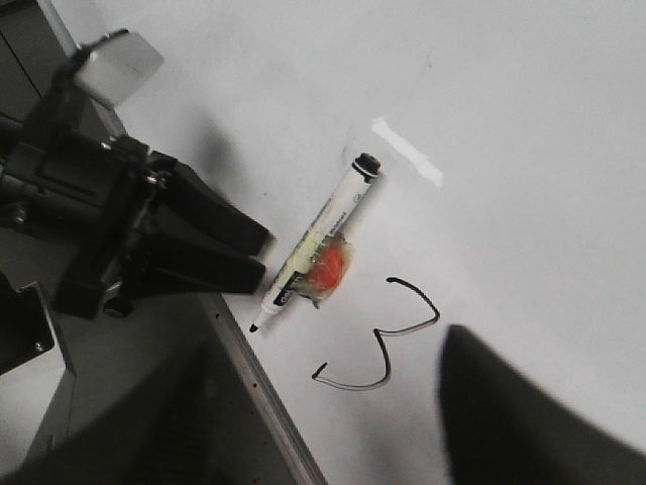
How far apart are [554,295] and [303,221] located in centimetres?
16.4

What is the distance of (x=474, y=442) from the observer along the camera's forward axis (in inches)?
3.69

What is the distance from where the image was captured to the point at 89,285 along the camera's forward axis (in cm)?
23.8

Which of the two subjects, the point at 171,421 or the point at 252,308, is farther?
the point at 252,308

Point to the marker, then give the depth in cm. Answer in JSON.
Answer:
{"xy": [308, 254], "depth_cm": 29.8}

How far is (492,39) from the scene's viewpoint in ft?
0.850

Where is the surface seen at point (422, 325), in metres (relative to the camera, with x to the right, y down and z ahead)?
(0.052, 0.051, 0.271)

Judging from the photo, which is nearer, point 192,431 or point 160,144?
point 192,431

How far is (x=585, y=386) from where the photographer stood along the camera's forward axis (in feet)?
0.719

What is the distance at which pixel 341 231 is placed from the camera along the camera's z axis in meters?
0.311

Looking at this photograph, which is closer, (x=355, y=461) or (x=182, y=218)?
(x=355, y=461)

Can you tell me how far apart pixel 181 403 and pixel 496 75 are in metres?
0.229

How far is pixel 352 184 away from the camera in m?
0.278

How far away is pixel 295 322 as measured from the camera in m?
0.330

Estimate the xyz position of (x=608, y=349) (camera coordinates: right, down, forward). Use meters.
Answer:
(0.121, 0.050, 0.215)

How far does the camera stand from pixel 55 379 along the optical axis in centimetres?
47.0

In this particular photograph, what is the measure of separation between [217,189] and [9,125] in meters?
0.166

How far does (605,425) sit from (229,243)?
0.205 m
